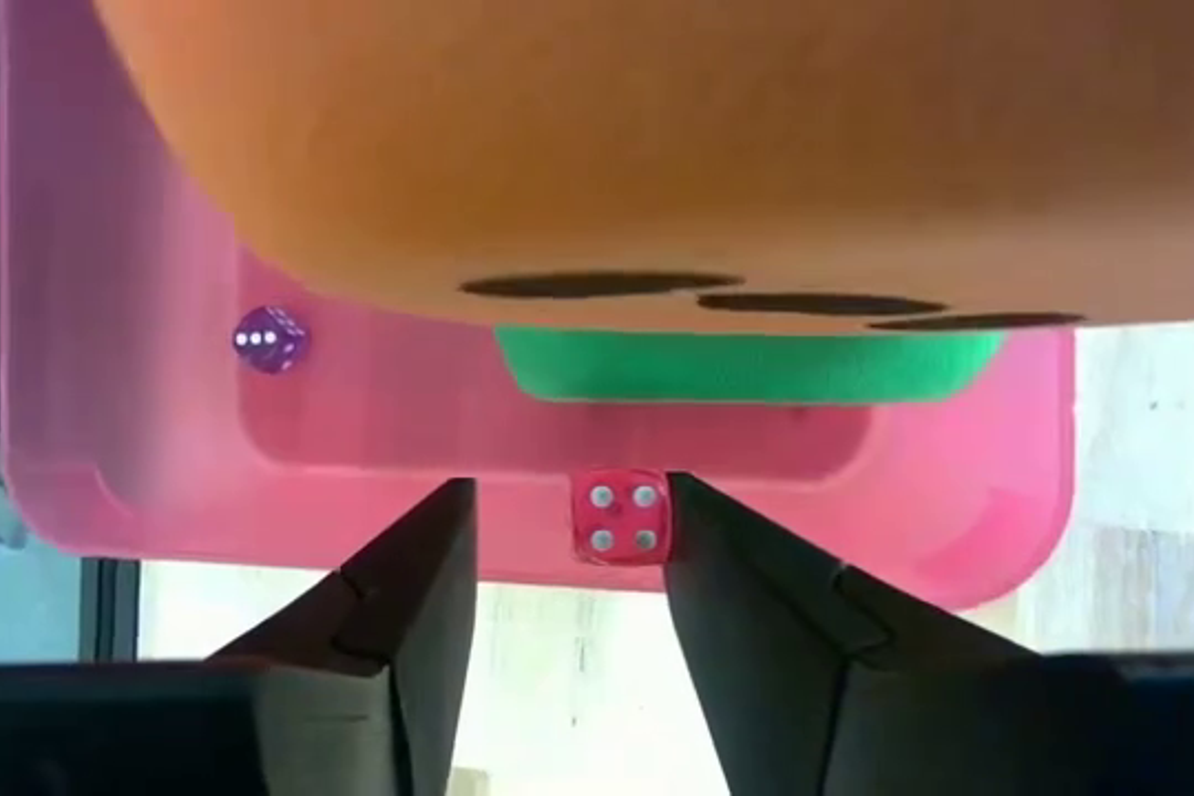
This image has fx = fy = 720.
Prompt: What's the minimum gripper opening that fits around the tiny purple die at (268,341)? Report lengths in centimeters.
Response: About 1.9 centimeters.

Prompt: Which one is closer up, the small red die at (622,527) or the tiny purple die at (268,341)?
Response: The small red die.

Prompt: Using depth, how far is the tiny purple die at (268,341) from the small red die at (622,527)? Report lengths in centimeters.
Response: About 12.8 centimeters.

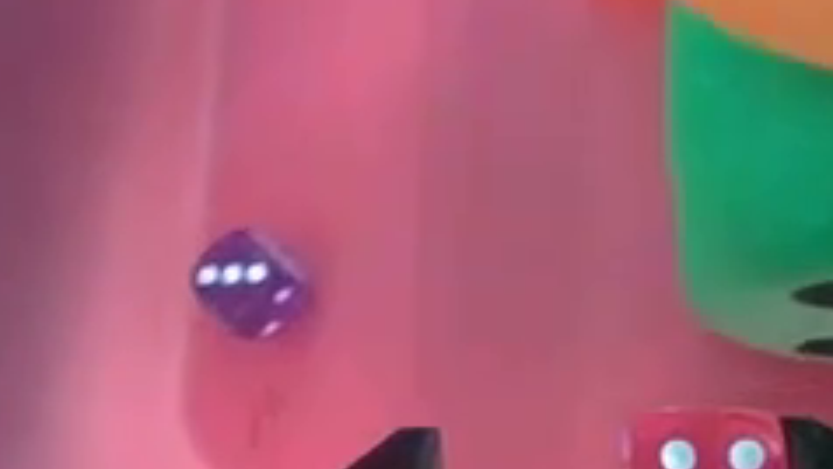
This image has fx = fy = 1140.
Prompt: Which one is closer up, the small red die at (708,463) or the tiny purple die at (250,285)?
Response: The small red die.

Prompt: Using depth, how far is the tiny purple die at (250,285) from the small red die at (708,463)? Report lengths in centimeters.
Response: About 10.4 centimeters.

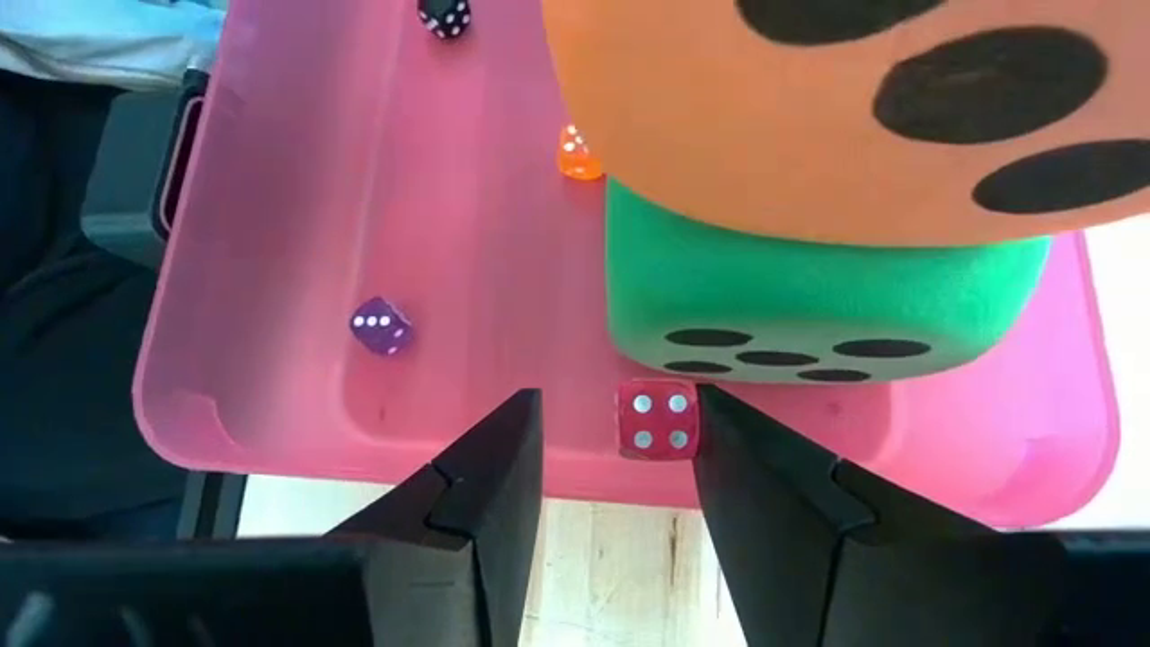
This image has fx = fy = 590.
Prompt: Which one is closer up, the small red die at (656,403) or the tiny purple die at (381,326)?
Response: The small red die.

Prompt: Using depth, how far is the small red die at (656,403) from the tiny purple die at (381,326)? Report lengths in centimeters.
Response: About 10.5 centimeters.

